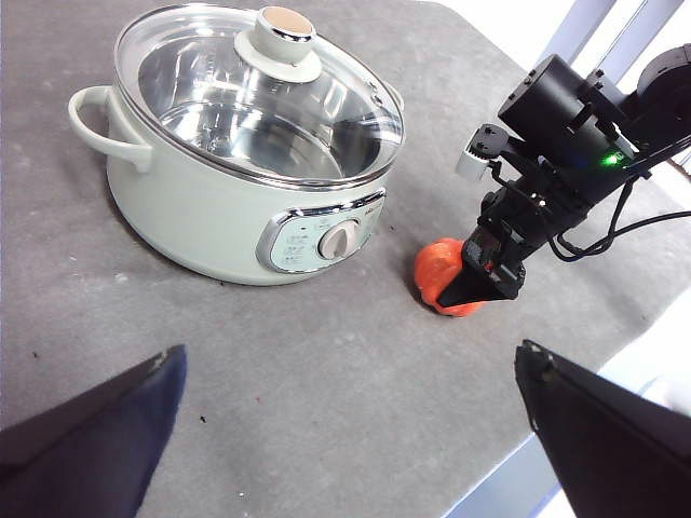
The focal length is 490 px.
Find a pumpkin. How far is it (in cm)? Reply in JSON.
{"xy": [438, 272], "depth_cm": 48.0}
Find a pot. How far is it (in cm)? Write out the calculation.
Position in the image: (183, 204)
Edge pixels: (114, 47), (367, 237)
Apparent size = sqrt((367 - 114)^2 + (237 - 47)^2) = 316 px
True size ≈ 24.4 cm
Depth = focal length * true size / apparent size = 490 * 24.4 / 316 = 37.8 cm
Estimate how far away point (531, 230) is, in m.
0.429
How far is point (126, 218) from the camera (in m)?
0.411
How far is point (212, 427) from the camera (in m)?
0.355
